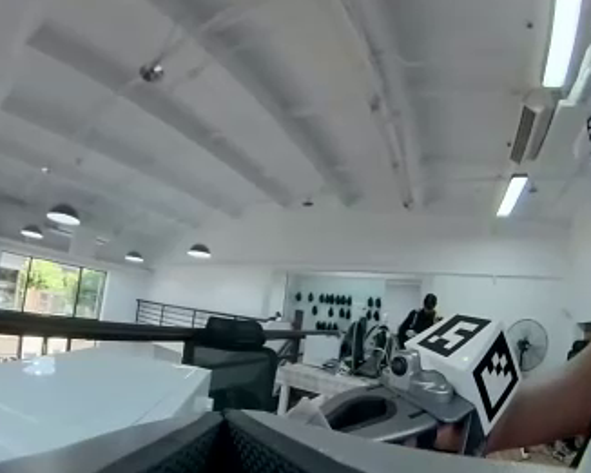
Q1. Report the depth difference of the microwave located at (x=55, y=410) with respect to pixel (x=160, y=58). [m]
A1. -1.72

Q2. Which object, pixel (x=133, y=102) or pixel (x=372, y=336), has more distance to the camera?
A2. pixel (x=133, y=102)

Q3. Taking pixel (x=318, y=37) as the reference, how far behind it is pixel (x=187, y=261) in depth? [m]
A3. 3.56

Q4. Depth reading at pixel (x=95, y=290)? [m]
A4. 4.96

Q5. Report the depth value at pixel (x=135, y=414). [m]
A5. 0.25

